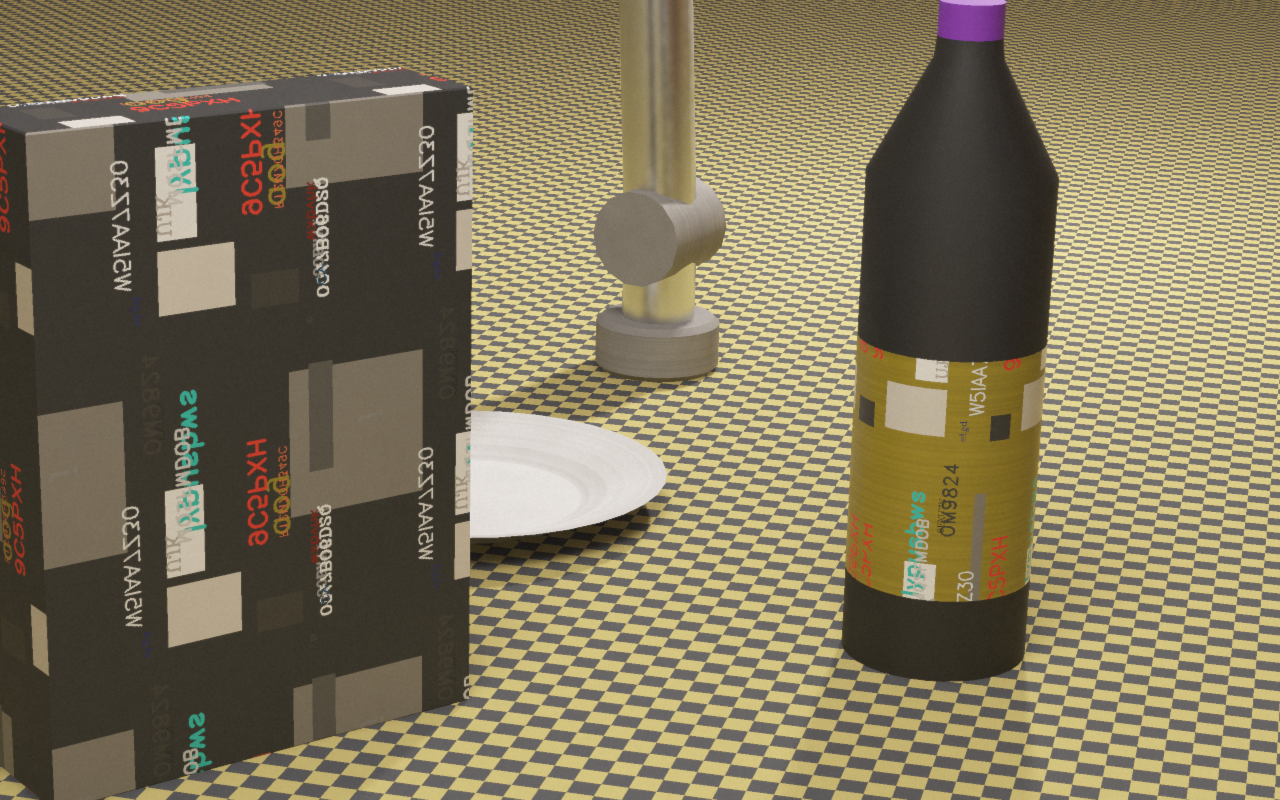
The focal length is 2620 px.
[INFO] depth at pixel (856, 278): 1.95 m
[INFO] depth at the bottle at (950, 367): 1.18 m
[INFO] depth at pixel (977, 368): 1.18 m
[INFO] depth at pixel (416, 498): 1.14 m
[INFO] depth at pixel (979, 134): 1.16 m
